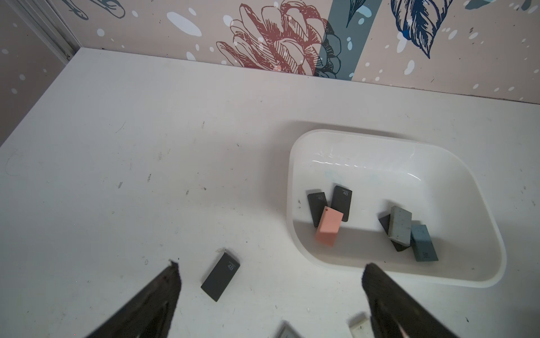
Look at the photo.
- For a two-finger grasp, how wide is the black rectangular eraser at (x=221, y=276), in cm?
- 2.5cm
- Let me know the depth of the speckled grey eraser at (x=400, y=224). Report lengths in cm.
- 25.8cm
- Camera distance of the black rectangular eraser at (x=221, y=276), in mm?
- 229mm
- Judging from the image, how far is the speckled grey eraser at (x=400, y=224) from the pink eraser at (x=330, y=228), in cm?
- 9.8cm
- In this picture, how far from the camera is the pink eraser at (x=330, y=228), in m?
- 0.251m
